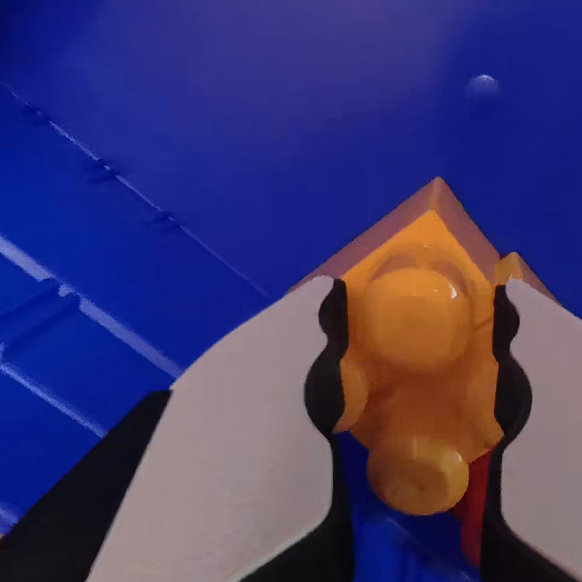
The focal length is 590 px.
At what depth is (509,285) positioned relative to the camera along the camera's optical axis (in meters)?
0.115

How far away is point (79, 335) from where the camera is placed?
0.154 metres

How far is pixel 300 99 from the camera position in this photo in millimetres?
175

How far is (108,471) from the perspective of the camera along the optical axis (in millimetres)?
84

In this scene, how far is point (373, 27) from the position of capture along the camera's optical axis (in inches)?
6.37

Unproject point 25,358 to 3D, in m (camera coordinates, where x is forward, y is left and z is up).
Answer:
(0.142, 0.053, -0.015)

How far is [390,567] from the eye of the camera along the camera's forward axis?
0.501 feet

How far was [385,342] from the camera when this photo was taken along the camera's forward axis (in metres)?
0.131

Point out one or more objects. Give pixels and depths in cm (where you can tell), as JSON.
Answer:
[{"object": "red block", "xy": [474, 501]}, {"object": "blue bin", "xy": [103, 311], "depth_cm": 16.1}, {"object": "orange block", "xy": [411, 349], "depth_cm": 13.0}]

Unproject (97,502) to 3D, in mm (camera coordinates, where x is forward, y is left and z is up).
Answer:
(79, 23, -27)

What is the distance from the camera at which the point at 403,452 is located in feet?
0.463
